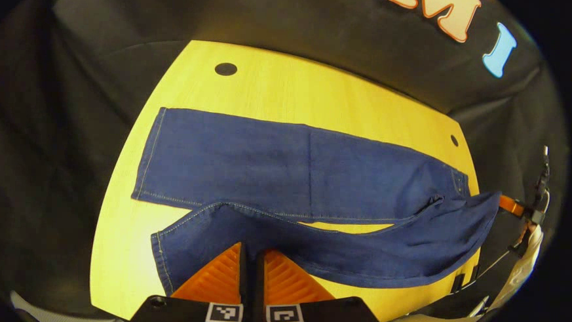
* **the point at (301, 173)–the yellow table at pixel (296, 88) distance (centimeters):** 24.5
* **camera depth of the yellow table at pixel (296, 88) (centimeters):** 47.2
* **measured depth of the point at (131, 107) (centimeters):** 57.1
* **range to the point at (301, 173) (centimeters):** 36.6
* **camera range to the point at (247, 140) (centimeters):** 35.8
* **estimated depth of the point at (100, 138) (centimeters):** 49.3
